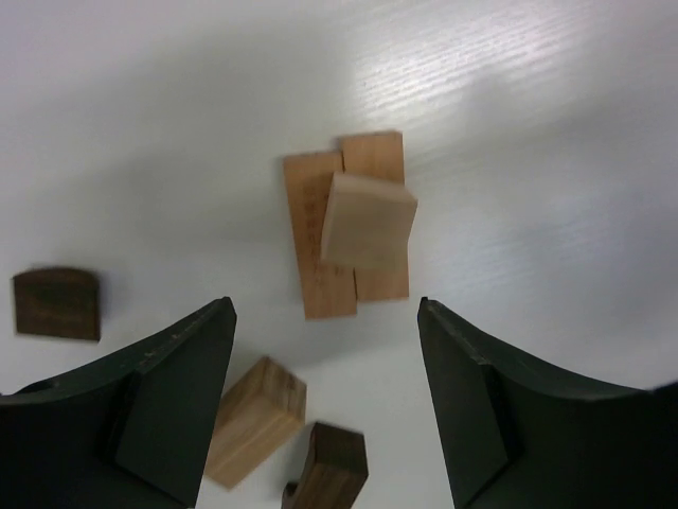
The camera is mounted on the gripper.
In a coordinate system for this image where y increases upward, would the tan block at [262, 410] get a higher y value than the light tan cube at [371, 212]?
no
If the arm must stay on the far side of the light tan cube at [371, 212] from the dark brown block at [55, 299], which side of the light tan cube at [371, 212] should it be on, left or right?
right
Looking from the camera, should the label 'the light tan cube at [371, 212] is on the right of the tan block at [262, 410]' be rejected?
no
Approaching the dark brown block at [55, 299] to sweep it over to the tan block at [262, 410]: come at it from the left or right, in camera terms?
left
